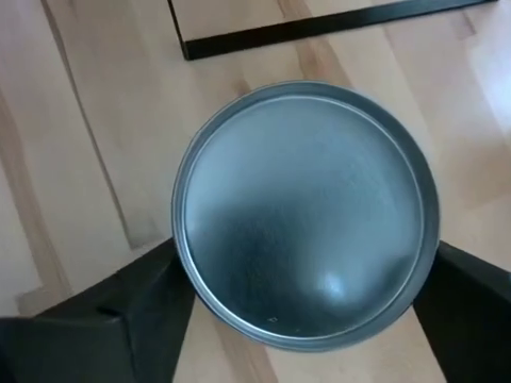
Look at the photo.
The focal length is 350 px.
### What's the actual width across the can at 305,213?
0.067 metres

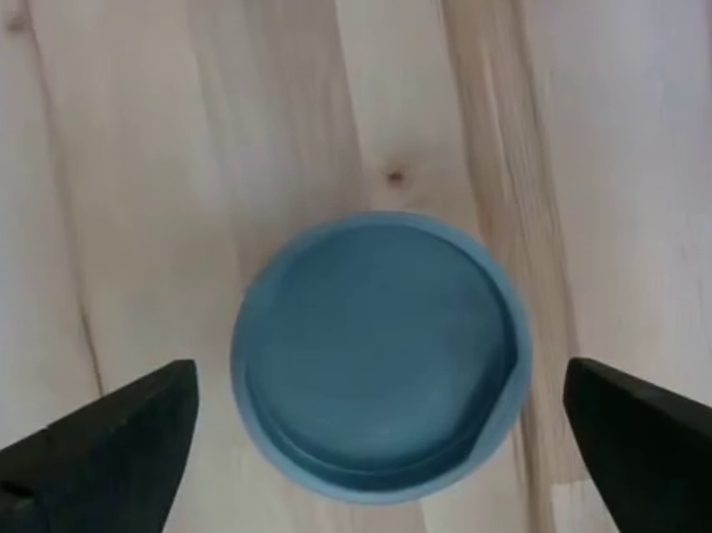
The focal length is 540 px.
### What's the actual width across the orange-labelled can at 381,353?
0.063 metres

